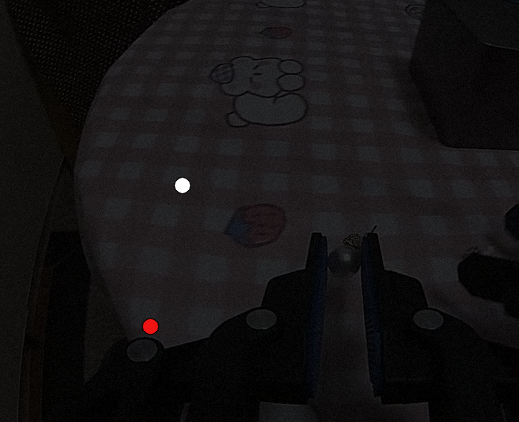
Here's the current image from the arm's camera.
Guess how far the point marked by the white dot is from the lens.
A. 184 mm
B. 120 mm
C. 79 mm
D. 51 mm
A. 184 mm
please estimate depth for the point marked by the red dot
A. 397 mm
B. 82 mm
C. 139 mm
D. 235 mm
C. 139 mm
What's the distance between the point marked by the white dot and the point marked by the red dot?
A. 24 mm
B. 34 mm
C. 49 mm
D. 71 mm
D. 71 mm
